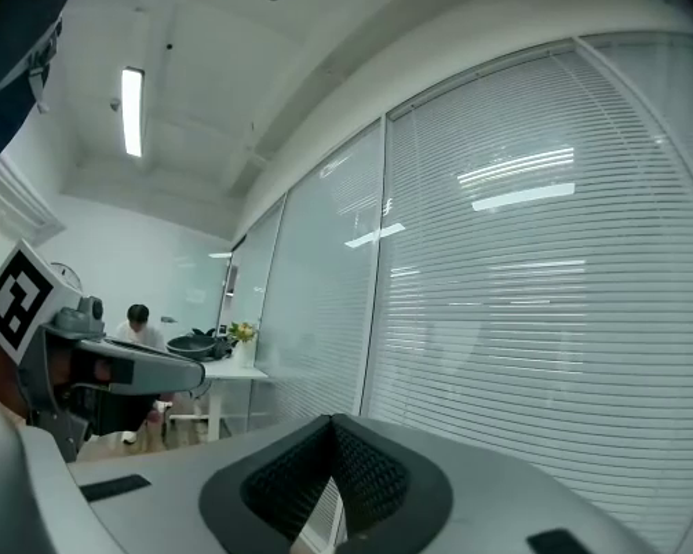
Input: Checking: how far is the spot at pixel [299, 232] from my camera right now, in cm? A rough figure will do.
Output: 121
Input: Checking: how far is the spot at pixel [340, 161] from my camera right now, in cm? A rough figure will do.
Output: 110
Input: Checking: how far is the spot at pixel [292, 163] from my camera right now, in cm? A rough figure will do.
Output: 152
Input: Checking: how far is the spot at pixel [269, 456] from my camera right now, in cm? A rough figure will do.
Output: 5
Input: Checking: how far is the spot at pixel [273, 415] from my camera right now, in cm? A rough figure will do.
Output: 92
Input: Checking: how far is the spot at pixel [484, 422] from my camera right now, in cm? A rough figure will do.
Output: 35
